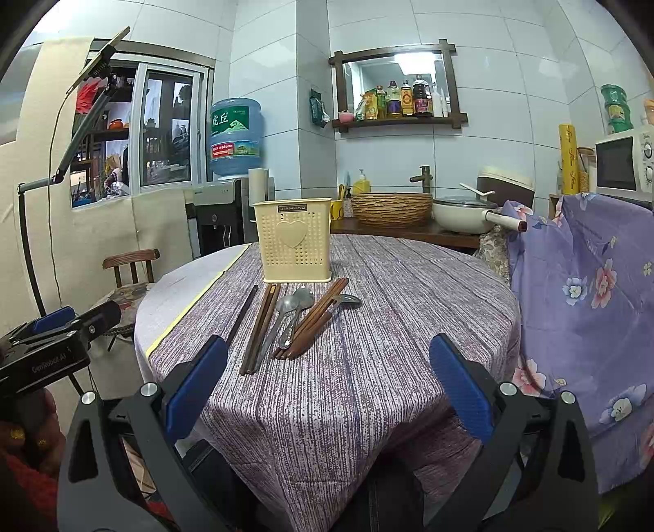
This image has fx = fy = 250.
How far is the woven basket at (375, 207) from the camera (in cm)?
100.0
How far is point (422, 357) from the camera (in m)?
0.248
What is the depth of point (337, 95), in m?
1.286
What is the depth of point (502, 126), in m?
0.955
